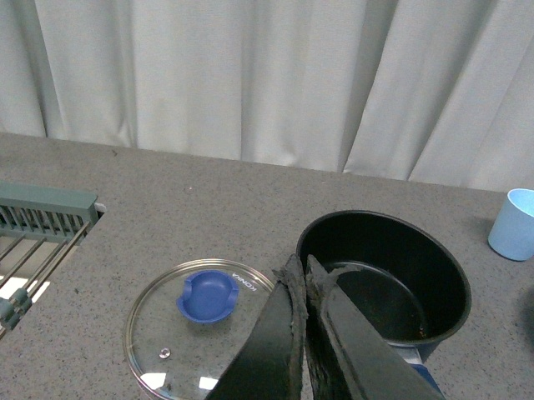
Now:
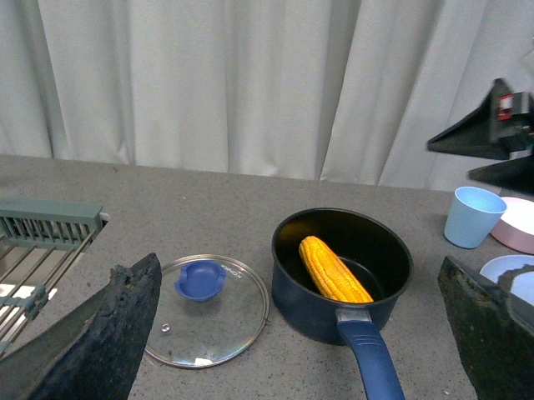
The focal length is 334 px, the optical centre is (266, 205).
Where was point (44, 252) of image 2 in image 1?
[34, 244]
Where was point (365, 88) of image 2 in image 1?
[405, 68]
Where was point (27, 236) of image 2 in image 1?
[15, 225]
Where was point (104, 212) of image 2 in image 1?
[100, 203]
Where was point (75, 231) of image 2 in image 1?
[67, 222]
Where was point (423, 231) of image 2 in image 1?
[462, 237]
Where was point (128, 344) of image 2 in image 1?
on the gripper
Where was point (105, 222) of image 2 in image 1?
[101, 213]
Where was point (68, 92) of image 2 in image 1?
[61, 62]
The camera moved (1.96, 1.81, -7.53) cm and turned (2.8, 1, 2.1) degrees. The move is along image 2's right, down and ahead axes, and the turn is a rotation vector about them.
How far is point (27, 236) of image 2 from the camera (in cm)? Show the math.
Match in image 1: (15, 225)
Lens distortion: small
Without the rotation = (15, 225) rotated by (-2.8, -1, -2.1) degrees = (6, 251)
Disparity in x = 6 − 27 = -21 px
Pixels from centre = 6 − 266 = -260 px
Depth = (focal length × move right − pixels from centre × move ahead) / disparity = (334 × 1.96 − (-260) × (-7.53)) / (-21) = (654.64 − 1957.8) / (-21) = -1303.16 / (-21) = 62.1 cm
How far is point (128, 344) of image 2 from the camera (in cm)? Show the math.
Match in image 1: it moves with the camera, so can't triangulate
Depth by eye ≈ 8.0 cm
